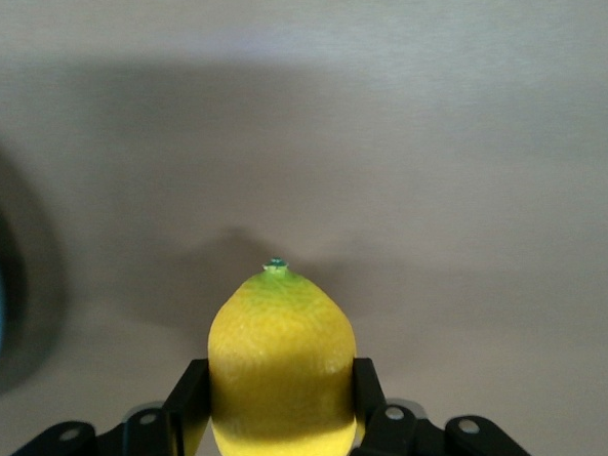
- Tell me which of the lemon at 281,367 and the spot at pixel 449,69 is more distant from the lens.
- The spot at pixel 449,69
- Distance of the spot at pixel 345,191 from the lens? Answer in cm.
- ~19.2 cm
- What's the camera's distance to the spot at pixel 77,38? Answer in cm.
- ~16.8 cm
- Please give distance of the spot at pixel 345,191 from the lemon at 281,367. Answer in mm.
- ~89 mm
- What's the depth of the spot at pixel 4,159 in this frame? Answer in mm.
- ~186 mm
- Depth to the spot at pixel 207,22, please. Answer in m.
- ~0.165 m
